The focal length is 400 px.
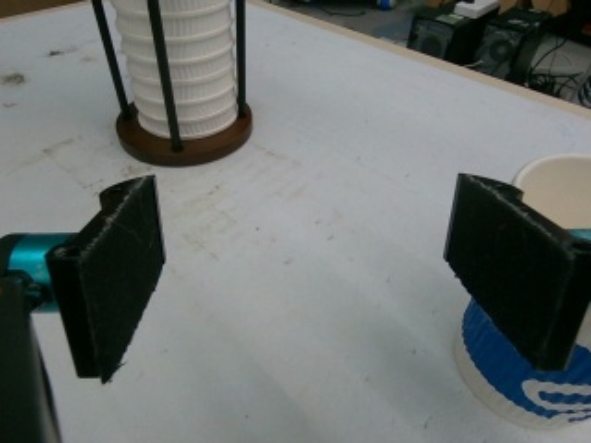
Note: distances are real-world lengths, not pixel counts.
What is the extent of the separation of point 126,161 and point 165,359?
16.3 cm

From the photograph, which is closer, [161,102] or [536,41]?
[161,102]

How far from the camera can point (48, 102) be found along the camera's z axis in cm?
34.3

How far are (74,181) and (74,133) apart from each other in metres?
0.066

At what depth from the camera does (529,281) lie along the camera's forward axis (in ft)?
0.261

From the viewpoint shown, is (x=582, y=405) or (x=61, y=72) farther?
(x=61, y=72)

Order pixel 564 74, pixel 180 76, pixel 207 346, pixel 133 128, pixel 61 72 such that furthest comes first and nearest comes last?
pixel 564 74, pixel 61 72, pixel 133 128, pixel 180 76, pixel 207 346

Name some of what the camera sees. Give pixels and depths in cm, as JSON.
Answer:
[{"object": "table", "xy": [298, 277], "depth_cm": 22.0}]

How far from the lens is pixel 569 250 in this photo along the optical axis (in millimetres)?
71

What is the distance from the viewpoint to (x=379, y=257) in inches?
9.23

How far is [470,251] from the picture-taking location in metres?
0.099

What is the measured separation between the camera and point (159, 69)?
238 mm

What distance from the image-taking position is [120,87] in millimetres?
292

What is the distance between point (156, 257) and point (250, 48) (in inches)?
15.87

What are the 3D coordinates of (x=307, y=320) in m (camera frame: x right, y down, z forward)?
(0.006, 0.049, 0.202)

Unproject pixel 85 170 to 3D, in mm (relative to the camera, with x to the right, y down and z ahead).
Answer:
(-149, -36, 276)

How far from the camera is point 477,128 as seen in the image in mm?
347

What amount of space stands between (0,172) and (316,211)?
0.223 metres
